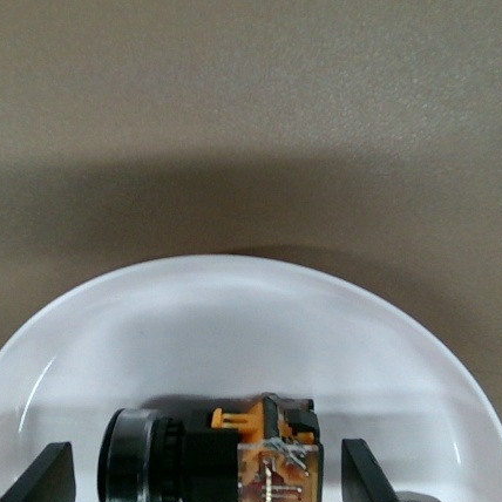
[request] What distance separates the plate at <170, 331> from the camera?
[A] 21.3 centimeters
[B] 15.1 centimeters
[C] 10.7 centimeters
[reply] [B]
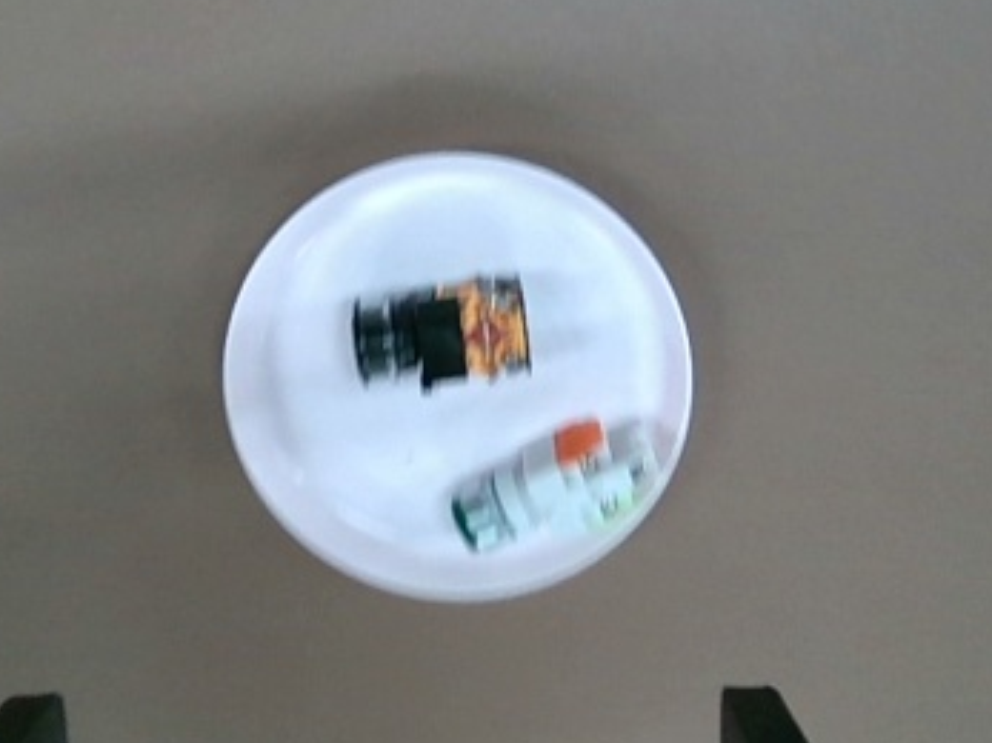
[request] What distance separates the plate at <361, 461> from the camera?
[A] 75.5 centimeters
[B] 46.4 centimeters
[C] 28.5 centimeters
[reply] [B]
